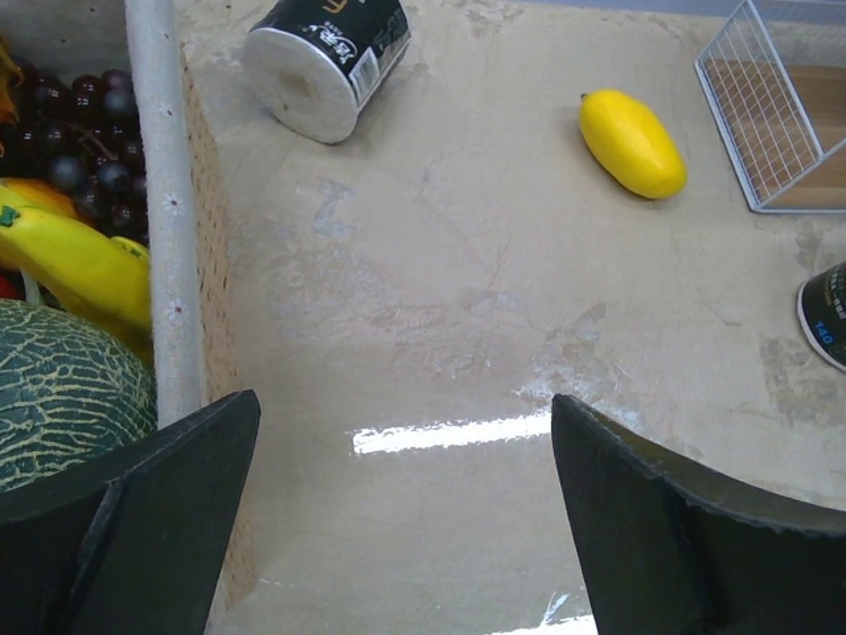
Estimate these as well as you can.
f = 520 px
**Turn this picture upside down. Is the yellow fruit at (x=624, y=135) then on the left or right of the green fruit at (x=77, y=396)?**
left

**If a tool must reach the yellow fruit at (x=624, y=135) from the side facing the green fruit at (x=77, y=396), is that left or right, from the camera's view?**
left

**Scanning the photo from top to bottom, do you reach the yellow fruit at (x=624, y=135) before the green fruit at (x=77, y=396)?**
yes

**Would a student be correct in claiming the camera is closer to the yellow fruit at (x=624, y=135) than to the green fruit at (x=77, y=396)?**
no

